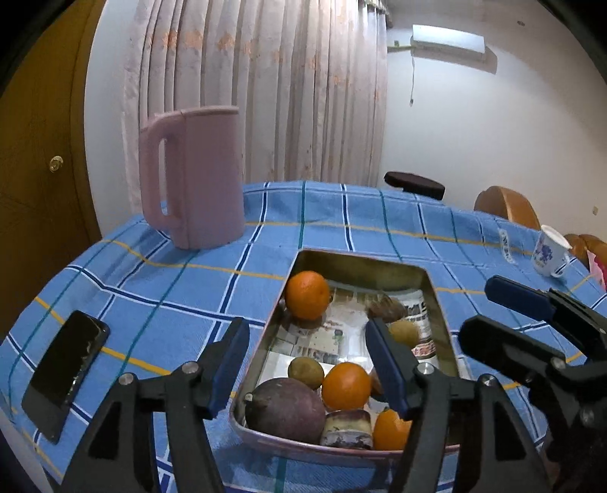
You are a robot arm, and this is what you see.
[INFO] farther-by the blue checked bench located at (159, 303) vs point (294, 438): 4.9 inches
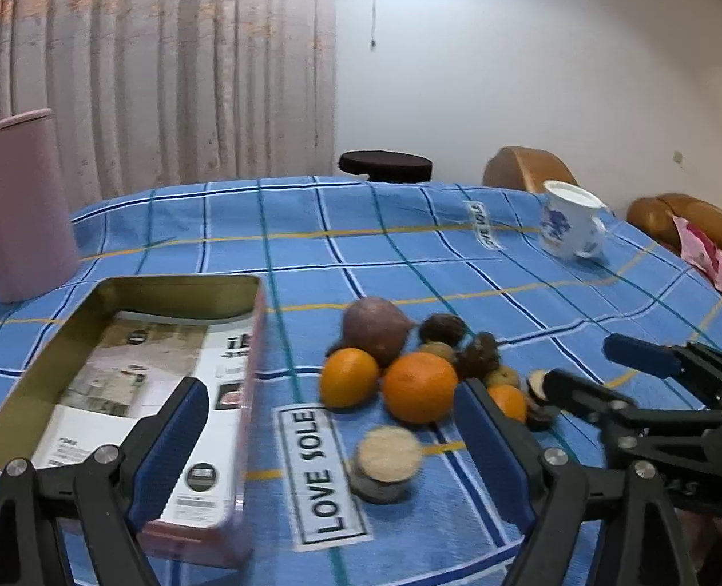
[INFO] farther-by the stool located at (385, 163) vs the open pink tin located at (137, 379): 73.8 inches
